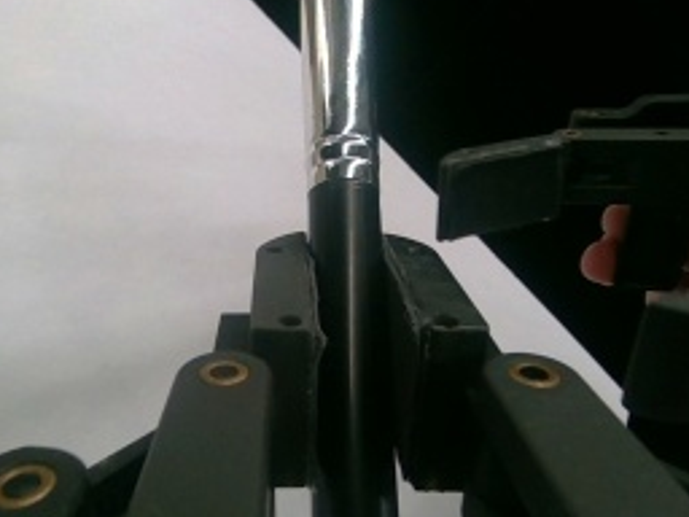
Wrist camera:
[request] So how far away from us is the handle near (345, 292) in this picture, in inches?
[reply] roughly 3.3in
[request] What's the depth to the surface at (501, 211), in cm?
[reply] roughly 17.3cm
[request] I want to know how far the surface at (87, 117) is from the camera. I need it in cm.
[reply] roughly 24.1cm
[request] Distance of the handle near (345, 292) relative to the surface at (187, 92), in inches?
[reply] roughly 10.6in
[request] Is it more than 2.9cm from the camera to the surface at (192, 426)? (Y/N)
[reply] Y
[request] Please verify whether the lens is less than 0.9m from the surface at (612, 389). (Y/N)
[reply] Y
